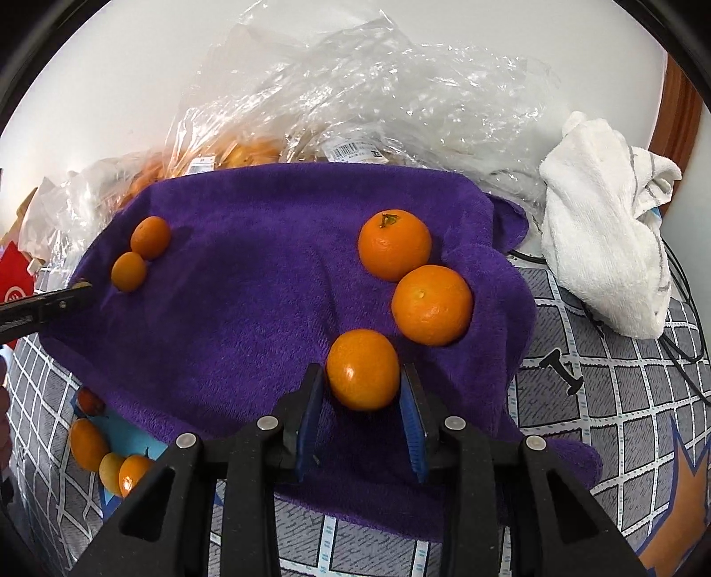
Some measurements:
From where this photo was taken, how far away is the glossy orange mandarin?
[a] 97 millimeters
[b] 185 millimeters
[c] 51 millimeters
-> [a] 97 millimeters
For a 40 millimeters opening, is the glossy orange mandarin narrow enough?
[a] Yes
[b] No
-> [a] Yes
